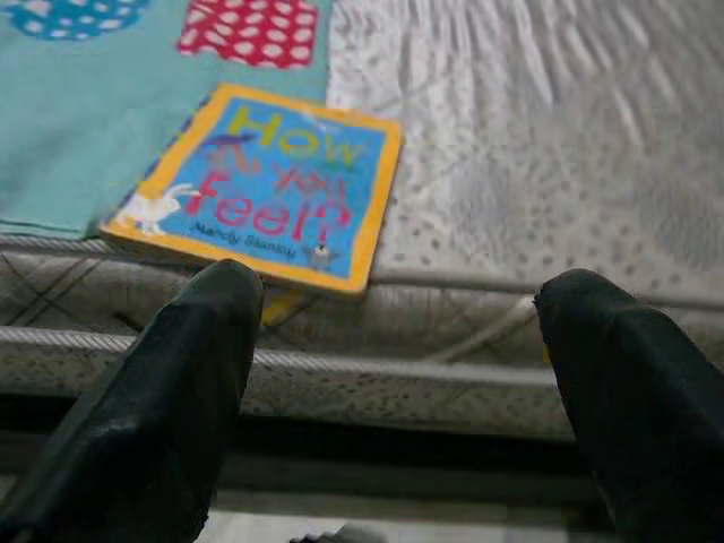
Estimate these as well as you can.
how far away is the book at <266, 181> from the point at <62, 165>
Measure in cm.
15.0 cm
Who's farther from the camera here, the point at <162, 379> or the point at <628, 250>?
the point at <628, 250>
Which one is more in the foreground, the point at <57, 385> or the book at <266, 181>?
the book at <266, 181>
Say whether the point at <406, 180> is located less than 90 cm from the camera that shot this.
yes
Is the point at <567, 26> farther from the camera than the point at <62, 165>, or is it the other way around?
the point at <567, 26>
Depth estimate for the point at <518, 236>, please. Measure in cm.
34.3 cm
